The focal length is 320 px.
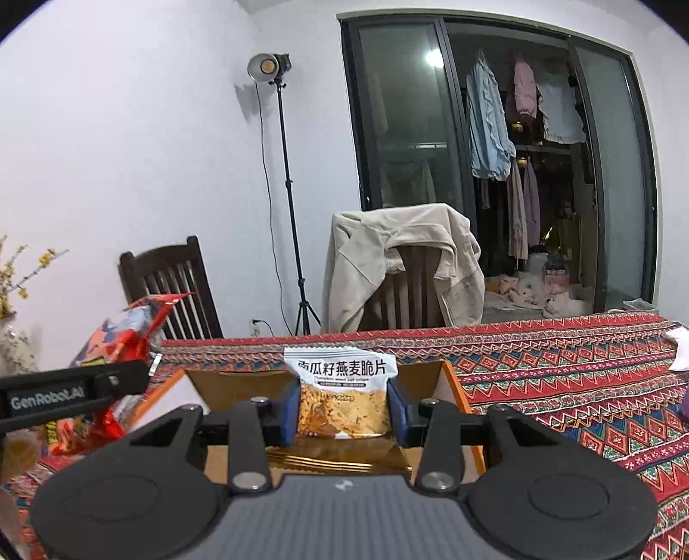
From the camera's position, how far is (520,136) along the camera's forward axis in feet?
7.446

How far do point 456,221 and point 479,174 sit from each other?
1.566 meters

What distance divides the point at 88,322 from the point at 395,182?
69.14 inches

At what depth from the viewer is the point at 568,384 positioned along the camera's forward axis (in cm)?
35.0

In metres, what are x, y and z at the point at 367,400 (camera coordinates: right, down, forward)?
(0.009, 0.037, 0.131)

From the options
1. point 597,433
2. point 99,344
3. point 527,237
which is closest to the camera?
point 99,344

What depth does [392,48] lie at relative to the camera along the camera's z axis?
1.512 metres

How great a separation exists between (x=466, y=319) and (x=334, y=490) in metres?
1.132

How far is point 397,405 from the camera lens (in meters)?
0.109

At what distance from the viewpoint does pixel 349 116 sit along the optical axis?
1.625 metres

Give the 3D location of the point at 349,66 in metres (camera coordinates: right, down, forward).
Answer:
(0.026, -1.511, 1.551)

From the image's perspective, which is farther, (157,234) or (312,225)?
(312,225)

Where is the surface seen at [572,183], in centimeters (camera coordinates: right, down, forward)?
(266.4, -150.0, 283.2)

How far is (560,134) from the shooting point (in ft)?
6.631

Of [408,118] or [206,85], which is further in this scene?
[408,118]

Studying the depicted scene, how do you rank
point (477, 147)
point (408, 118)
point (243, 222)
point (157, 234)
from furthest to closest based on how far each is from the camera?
point (477, 147)
point (408, 118)
point (243, 222)
point (157, 234)

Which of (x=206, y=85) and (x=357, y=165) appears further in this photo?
(x=357, y=165)

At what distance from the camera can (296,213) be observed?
5.656ft

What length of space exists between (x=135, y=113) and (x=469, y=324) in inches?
54.70

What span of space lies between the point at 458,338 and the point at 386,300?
2.080 ft

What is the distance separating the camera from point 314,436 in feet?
0.379

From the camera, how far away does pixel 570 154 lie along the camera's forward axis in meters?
2.650

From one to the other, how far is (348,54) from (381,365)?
83.64 inches
